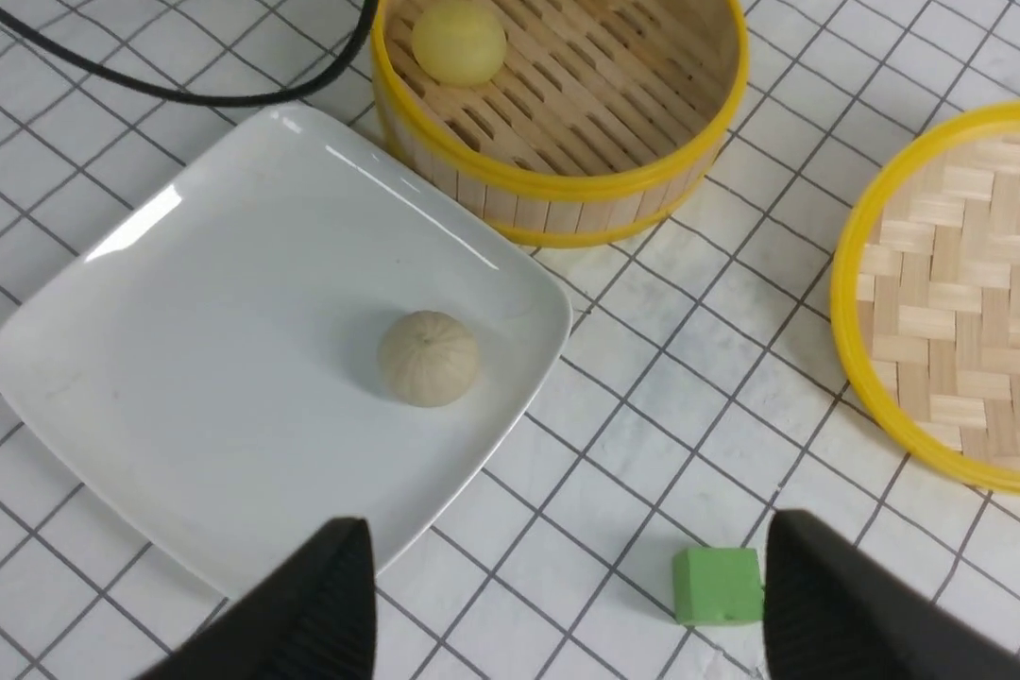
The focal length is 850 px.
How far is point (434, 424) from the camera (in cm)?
46.0
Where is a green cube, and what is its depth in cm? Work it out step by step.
Location: (717, 572)
Edge pixels: (717, 549), (719, 625)
Apparent size = sqrt((719 - 717)^2 + (625 - 549)^2) = 76 px
Actual size ≈ 3.4 cm
Depth = focal length * actual size / apparent size = 850 * 3.4 / 76 = 38.0 cm
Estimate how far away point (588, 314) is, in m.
0.498
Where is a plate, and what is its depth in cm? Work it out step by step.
Location: (184, 365)
Edge pixels: (129, 521), (431, 186)
Apparent size = sqrt((431 - 129)^2 + (521 - 186)^2) = 451 px
Actual size ≈ 24.1 cm
Depth = focal length * actual size / apparent size = 850 * 24.1 / 451 = 45.4 cm
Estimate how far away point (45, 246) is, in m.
0.488
